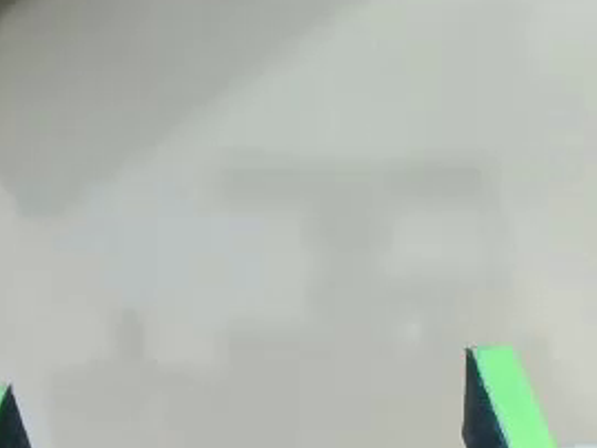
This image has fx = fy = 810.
Compute the depth of the point at [98, 271] in camera coordinates. Measure in mm.
The point at [98, 271] sits about 252 mm away.
How far into the scene is the point at [191, 331], counting from the camera? Measure in mm.
Its depth is about 249 mm.
For this image, determine the depth of the point at [464, 293]. Measure in mm.
Approximately 243 mm.
